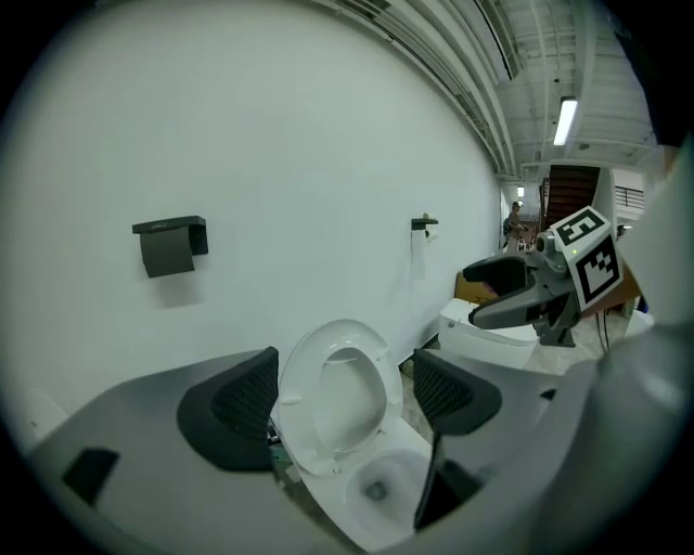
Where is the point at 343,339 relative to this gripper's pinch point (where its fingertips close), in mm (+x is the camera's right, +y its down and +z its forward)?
(-14, 103, 264)

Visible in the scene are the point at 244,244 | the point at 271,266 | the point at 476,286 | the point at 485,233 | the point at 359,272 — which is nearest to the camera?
the point at 244,244

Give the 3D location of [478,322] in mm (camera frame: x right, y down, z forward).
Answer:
(150, 54, 150)

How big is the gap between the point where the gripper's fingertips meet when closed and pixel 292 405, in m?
0.328

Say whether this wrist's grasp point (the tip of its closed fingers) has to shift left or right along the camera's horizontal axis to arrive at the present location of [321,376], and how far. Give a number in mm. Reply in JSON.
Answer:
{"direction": "left", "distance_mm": 64}

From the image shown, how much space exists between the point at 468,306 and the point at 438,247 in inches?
19.97

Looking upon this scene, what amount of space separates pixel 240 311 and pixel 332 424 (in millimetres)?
436

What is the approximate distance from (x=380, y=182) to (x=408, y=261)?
473mm

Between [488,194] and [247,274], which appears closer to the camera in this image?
[247,274]

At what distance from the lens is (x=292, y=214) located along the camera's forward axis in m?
0.516

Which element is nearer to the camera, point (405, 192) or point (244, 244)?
point (244, 244)

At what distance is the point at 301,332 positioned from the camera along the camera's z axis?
1.983ft

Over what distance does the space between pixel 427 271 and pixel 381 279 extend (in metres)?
0.489

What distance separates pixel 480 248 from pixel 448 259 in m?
1.342

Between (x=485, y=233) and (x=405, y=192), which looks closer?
(x=405, y=192)

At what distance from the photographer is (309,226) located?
55.9 cm

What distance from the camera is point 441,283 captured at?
1.259 m

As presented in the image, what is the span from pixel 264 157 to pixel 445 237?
130.9 cm

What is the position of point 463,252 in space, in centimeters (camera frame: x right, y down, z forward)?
(123.8, -23.9, 148.5)

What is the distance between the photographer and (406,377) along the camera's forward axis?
1052mm

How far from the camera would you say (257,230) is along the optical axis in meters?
0.462

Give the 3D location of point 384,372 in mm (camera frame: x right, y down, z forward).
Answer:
(112, 283, 424)

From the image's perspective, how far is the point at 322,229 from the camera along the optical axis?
589mm

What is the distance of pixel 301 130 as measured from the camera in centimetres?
46.7

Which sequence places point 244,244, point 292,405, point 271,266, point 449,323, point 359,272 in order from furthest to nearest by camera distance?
point 449,323
point 359,272
point 271,266
point 244,244
point 292,405

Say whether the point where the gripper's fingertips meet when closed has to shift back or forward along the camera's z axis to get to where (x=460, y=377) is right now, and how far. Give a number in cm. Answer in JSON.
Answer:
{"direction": "back", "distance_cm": 6.1}

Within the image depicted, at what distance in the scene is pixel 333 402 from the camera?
1.176 ft
